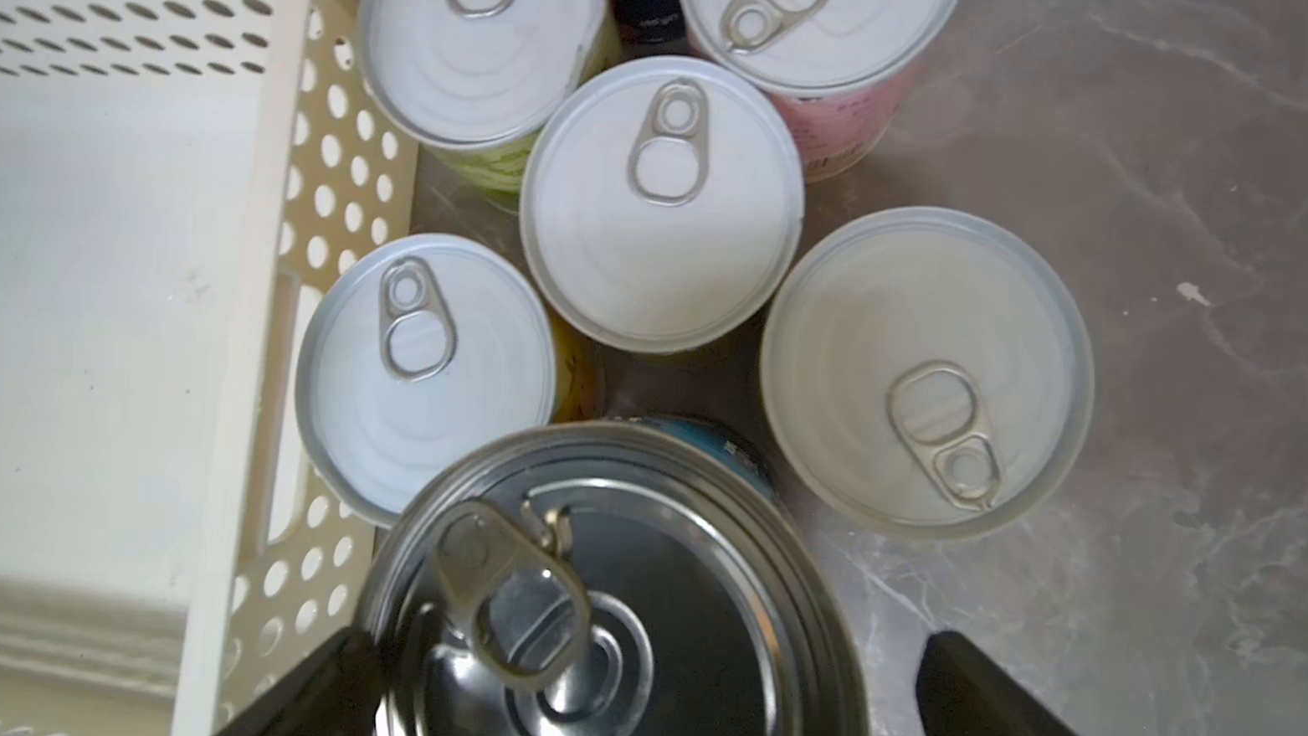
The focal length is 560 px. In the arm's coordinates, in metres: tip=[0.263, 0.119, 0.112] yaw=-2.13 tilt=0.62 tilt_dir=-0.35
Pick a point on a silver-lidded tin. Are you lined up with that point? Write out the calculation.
Silver-lidded tin: pixel (695, 727)
Where the gripper would land, going straight down: (640, 661)
Error right in the image ≈ 0.010 m
Error up in the image ≈ -0.004 m
Image right, in the arm's axes = (cos(yaw), sin(yaw)) = (cos(-2.13), sin(-2.13)) = (-0.531, -0.848)
Image up, in the arm's axes = (-sin(yaw), cos(yaw)) = (0.848, -0.531)
Move = error right · image right + error up · image up = 0.010 · (-0.531, -0.848) + (-0.004) · (0.848, -0.531) = (-0.009, -0.006) m
Goal = tip + move = (0.263, 0.119) + (-0.009, -0.006) = (0.254, 0.113) m
Length of the move = √((-0.009)² + (-0.006)²) = 0.011 m
Lined up (within 0.02 m)? 0.011 < 0.02, so yes
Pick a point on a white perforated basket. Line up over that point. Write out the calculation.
White perforated basket: pixel (93, 553)
Where the gripper would land, going straight down: (640, 661)
Error right in the image ≈ -0.245 m
Error up in the image ≈ -0.013 m (as if seen from straight overhead; perspective puts the point's pixel above the landing spot)
Image right, in the arm's axes = (cos(yaw), sin(yaw)) = (cos(-2.13), sin(-2.13)) = (-0.531, -0.848)
Image up, in the arm's axes = (-sin(yaw), cos(yaw)) = (0.848, -0.531)
Move = error right · image right + error up · image up = -0.245 · (-0.531, -0.848) + (-0.013) · (0.848, -0.531) = (0.119, 0.215) m
Goal = tip + move = (0.263, 0.119) + (0.119, 0.215) = (0.382, 0.334) m
Length of the move = √(0.119² + 0.215²) = 0.246 m
Already lined up (within 0.02 m)? 0.246 ≥ 0.02, so no
